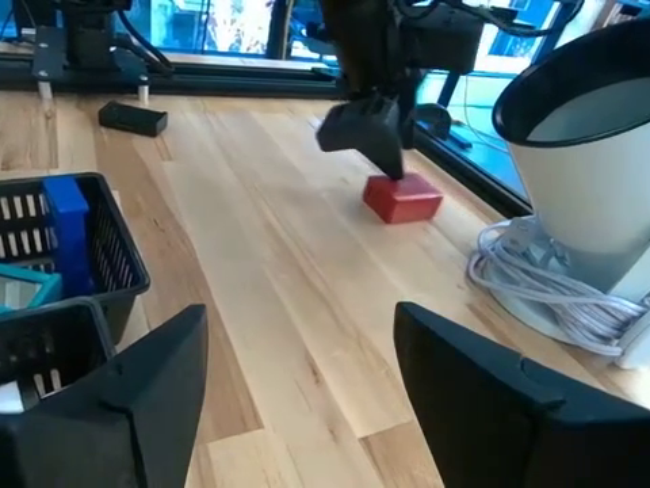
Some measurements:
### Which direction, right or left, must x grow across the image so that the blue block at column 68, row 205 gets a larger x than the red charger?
Left

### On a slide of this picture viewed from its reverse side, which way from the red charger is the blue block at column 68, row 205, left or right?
Right

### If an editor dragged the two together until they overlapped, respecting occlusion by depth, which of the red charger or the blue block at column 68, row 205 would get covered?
The red charger

